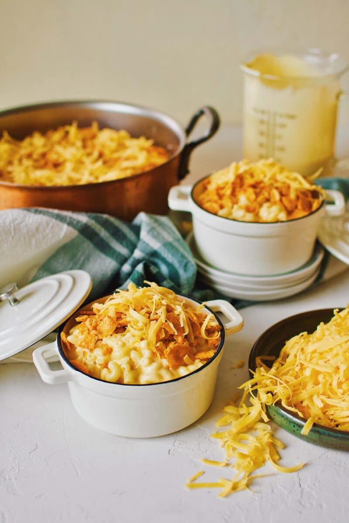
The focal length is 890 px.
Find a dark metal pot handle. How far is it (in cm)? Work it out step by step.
Pixel: (203, 138)
Endpoints: (178, 178), (212, 107)
Size in pixels = √((212 − 178)² + (178 − 107)²) = 79 px
True size ≈ 8.0 cm
Distance from the camera = focal length × true size ÷ size in pixels = 890 × 8.0 ÷ 79 = 90.1 cm
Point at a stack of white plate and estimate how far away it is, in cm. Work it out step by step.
Pixel: (258, 282)
Endpoints: (199, 276), (314, 280)
Size in pixels = √((314 − 199)² + (280 − 276)²) = 115 px
True size ≈ 10.2 cm
Distance from the camera = focal length × true size ÷ size in pixels = 890 × 10.2 ÷ 115 = 78.9 cm
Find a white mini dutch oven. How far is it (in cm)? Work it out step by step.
Pixel: (139, 398)
Endpoints: (47, 382), (215, 379)
Size in pixels = √((215 − 47)² + (382 − 379)²) = 168 px
True size ≈ 12.1 cm
Distance from the camera = focal length × true size ÷ size in pixels = 890 × 12.1 ÷ 168 = 64.1 cm
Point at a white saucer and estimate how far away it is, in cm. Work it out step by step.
Pixel: (258, 280)
Endpoints: (197, 269), (313, 273)
Size in pixels = √((313 − 197)² + (273 − 269)²) = 116 px
True size ≈ 10.2 cm
Distance from the camera = focal length × true size ÷ size in pixels = 890 × 10.2 ÷ 116 = 78.3 cm
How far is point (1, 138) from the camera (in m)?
0.961
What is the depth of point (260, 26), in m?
1.174
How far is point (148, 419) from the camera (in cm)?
64.3
